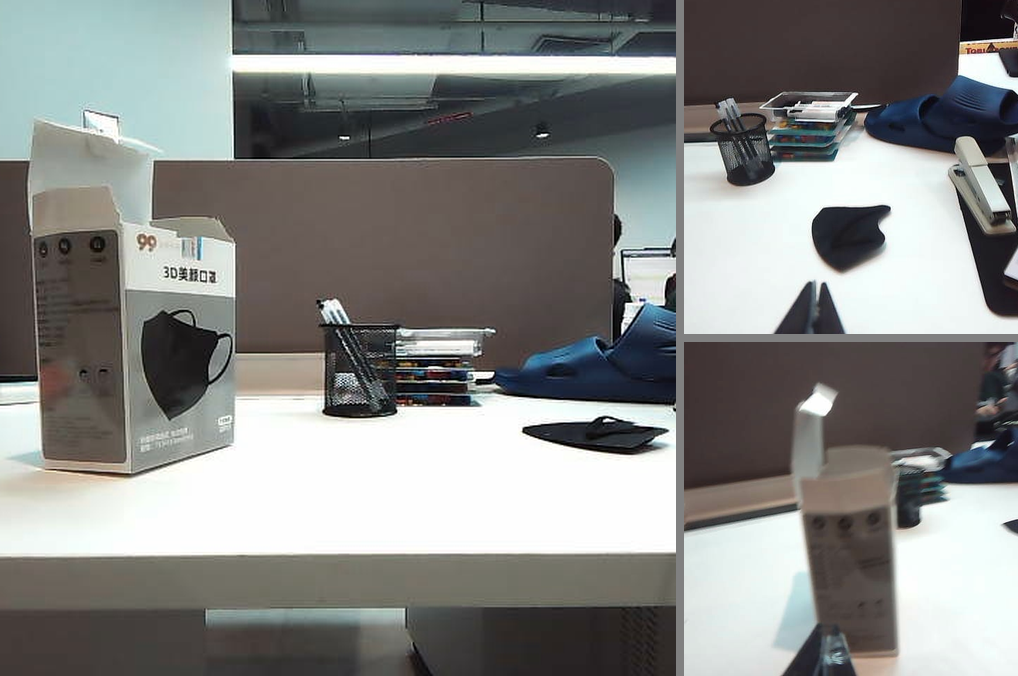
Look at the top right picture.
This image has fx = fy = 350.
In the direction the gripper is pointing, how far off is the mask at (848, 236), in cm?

26.2 cm or so.

